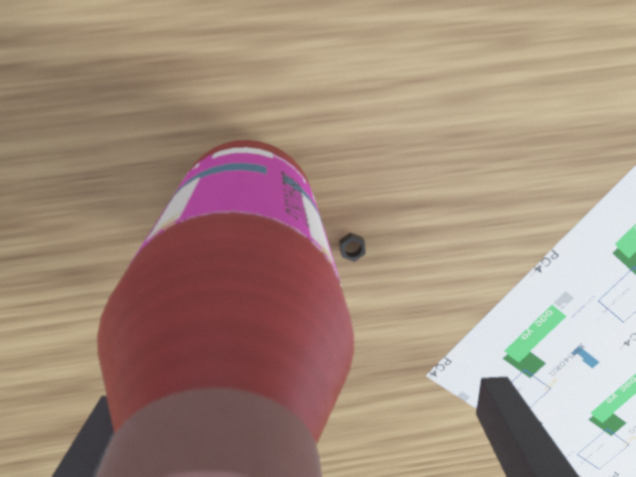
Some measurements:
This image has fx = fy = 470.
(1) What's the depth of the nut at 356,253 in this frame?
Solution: 18.8 cm
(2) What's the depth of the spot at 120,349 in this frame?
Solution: 7.5 cm
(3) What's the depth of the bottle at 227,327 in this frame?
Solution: 7.0 cm
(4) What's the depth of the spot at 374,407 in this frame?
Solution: 22.3 cm
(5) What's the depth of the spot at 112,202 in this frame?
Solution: 17.3 cm
